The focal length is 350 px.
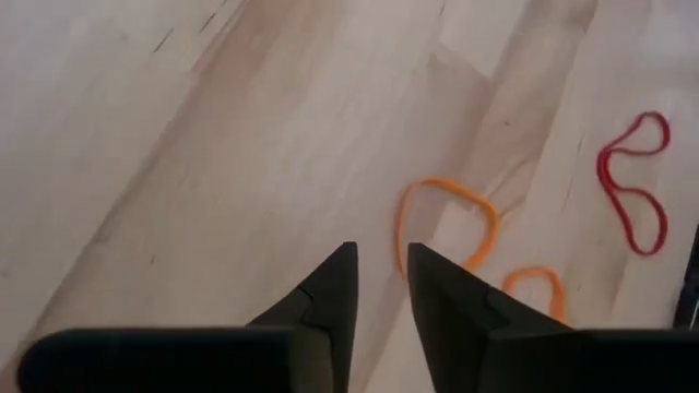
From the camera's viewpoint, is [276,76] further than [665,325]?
No

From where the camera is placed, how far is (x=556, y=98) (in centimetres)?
22.4

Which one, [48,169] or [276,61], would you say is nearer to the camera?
[48,169]

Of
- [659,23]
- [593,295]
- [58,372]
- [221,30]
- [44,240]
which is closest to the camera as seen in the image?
[58,372]

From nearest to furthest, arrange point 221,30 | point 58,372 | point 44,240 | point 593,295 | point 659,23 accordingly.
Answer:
point 58,372
point 44,240
point 221,30
point 593,295
point 659,23

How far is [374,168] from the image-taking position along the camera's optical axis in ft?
0.593

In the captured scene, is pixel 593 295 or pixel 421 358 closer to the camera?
pixel 421 358

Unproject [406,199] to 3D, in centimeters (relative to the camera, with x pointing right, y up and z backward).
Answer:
(2.8, 0.0, -18.3)

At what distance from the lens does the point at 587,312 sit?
21.7cm

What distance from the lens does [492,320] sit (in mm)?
61

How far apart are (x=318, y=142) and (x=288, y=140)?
0.56 inches

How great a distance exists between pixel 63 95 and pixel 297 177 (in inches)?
3.93

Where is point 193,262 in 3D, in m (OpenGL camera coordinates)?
(-0.068, -0.027, -0.152)

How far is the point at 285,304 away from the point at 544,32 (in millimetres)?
244

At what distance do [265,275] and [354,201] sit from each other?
55 millimetres

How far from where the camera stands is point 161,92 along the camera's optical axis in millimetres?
153

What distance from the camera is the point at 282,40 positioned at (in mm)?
171

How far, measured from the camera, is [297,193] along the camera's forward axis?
168 mm

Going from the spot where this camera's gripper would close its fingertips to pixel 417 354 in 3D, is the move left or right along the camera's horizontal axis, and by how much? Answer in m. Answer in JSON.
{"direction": "right", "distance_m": 0.023}

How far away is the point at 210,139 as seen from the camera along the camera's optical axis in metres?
0.158

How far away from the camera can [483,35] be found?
0.210 m

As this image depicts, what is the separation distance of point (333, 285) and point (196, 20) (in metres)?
0.147

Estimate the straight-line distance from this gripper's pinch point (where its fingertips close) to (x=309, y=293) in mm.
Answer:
42

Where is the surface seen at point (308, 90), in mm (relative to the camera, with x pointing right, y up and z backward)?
(-22, 54, -174)

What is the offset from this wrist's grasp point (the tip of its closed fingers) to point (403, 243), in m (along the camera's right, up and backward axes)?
(0.016, -0.004, -0.073)

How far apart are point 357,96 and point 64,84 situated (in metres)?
0.126

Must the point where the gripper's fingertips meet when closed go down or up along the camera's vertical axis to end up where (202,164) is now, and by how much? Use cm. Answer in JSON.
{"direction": "up", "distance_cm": 3.5}
